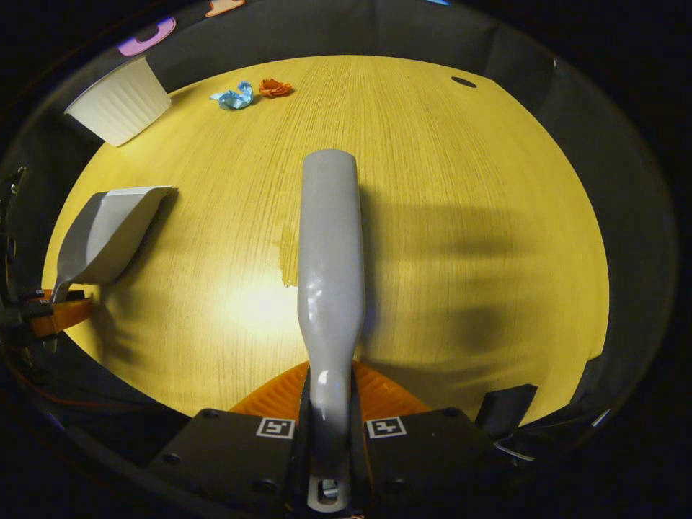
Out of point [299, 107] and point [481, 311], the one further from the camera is point [299, 107].
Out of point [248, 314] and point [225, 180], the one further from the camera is point [225, 180].
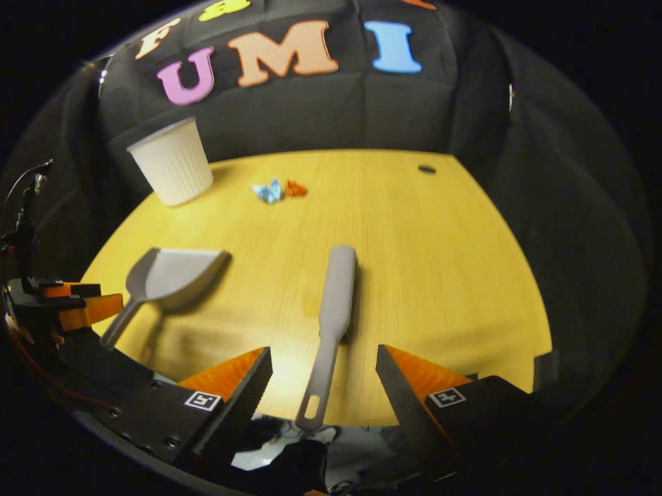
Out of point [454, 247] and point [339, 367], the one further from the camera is point [454, 247].
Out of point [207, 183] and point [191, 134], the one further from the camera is point [207, 183].
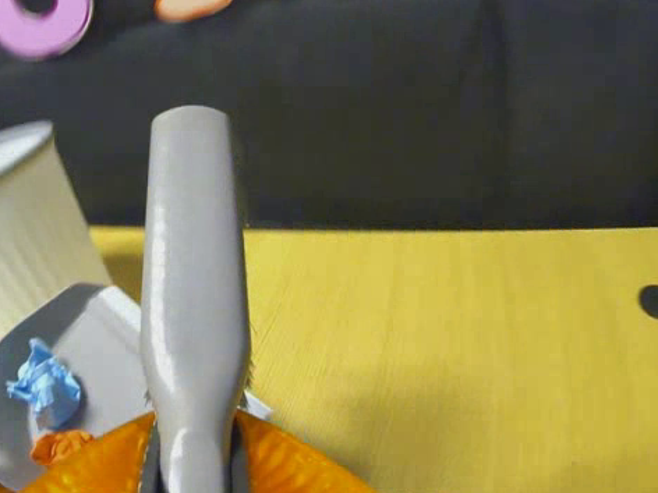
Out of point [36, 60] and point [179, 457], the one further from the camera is point [36, 60].
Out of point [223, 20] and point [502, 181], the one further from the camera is point [502, 181].
